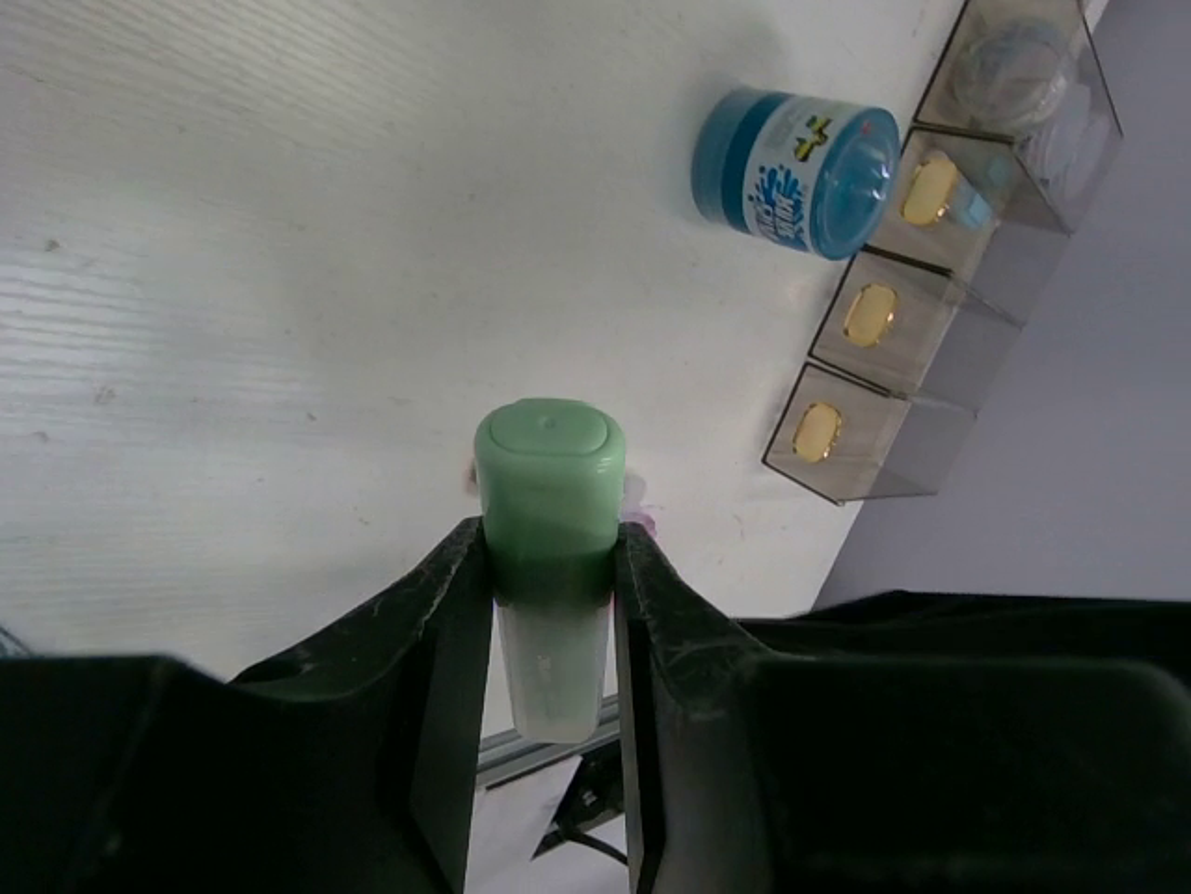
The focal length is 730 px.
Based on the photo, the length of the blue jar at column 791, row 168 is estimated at 8.9cm.
